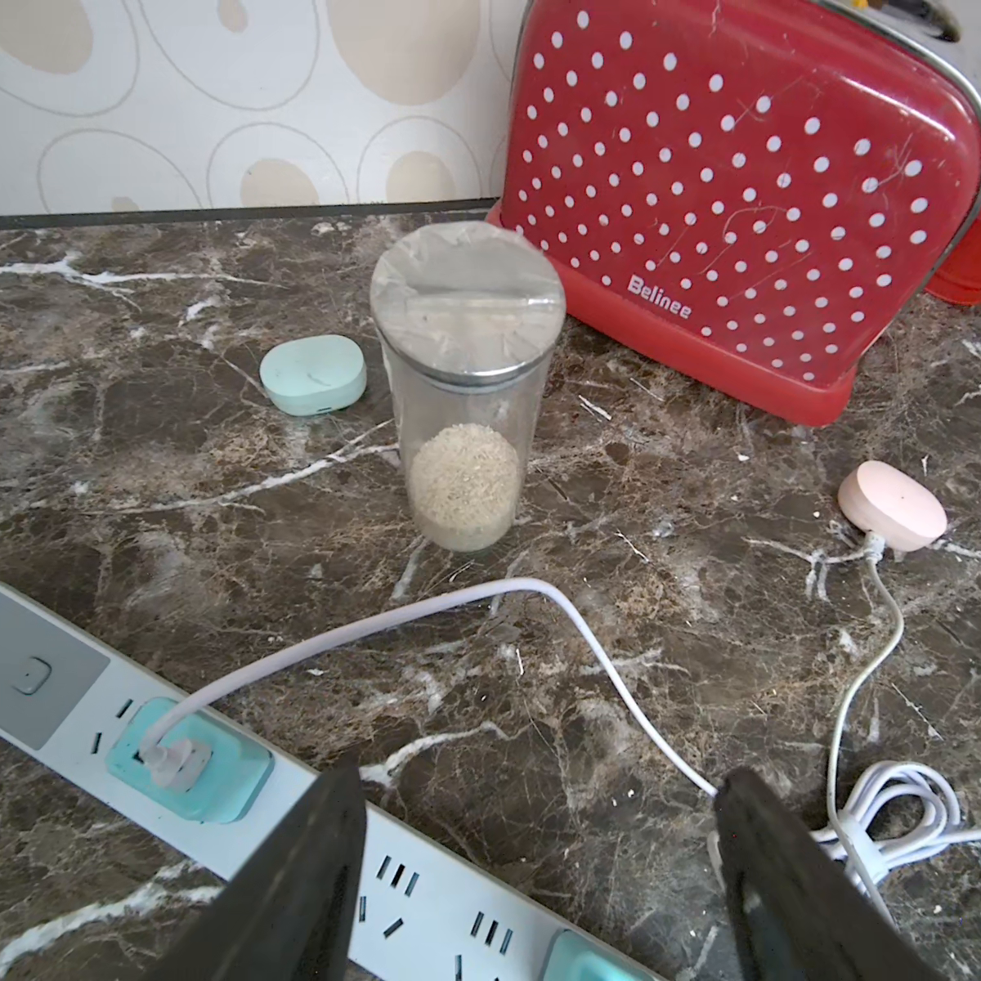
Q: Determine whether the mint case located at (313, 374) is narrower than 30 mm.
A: nope
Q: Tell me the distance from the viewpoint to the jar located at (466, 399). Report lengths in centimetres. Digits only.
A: 19.0
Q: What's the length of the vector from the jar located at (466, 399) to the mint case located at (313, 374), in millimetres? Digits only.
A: 174
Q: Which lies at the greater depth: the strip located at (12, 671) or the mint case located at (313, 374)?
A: mint case
